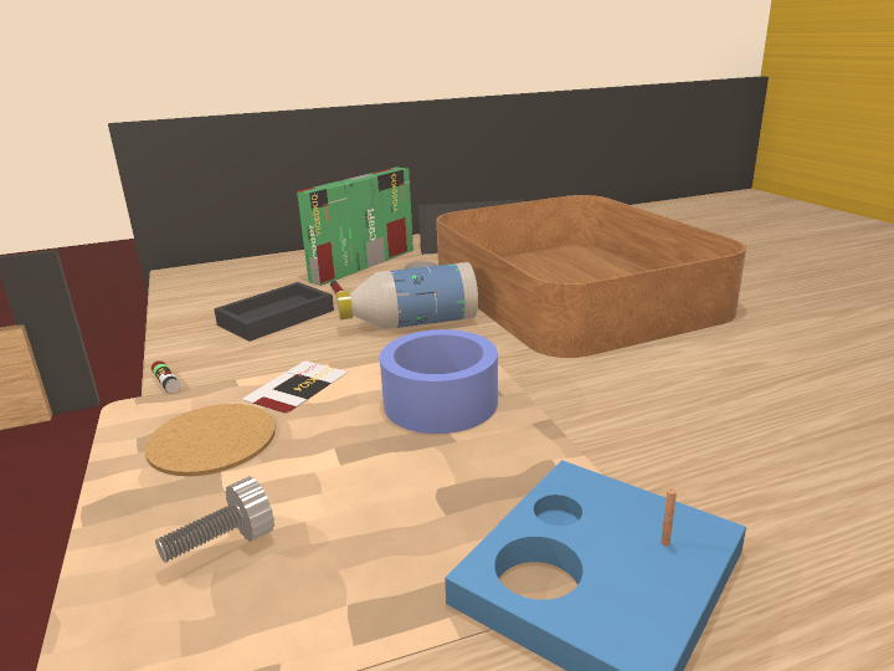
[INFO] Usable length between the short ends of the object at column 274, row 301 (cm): 10
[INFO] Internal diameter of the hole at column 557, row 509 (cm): 3
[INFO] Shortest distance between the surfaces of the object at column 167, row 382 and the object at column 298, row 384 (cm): 7
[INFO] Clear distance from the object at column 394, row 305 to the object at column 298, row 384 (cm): 7
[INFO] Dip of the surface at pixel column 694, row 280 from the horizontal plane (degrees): 90
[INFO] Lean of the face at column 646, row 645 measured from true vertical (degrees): 90
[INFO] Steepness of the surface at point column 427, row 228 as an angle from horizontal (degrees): 69
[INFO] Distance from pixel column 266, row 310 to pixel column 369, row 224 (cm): 21
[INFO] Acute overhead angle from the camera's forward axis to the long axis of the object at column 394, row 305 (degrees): 77
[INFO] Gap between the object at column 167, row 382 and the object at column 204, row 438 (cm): 5
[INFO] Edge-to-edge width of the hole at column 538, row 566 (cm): 5
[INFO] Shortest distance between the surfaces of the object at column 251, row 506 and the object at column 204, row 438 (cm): 6
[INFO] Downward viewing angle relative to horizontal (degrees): 24
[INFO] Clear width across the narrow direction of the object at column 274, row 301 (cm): 6
